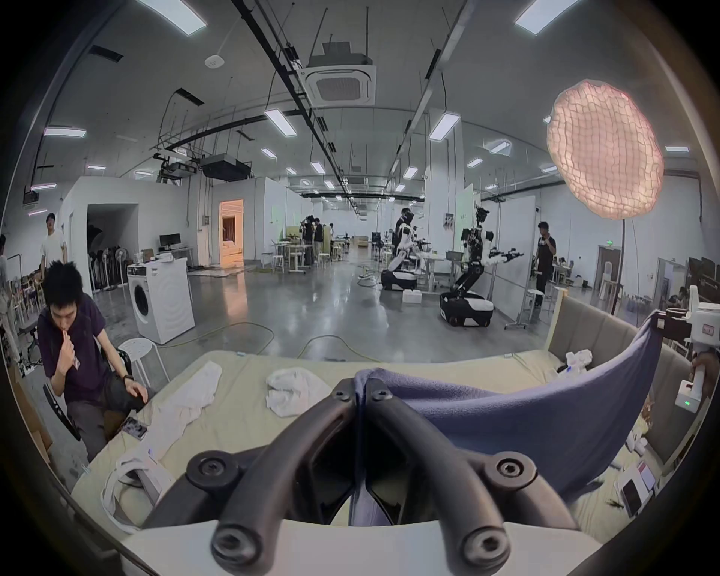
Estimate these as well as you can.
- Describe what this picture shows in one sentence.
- A black gripper holds a purple-blue cloth above a bed with a pale cover, in a large workshop-like room with several people and robots in the background.
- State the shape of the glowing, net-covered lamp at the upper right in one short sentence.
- It looks roughly round.
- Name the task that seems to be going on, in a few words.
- Handling or folding a cloth on a bed.
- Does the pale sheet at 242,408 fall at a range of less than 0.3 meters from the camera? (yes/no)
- No.
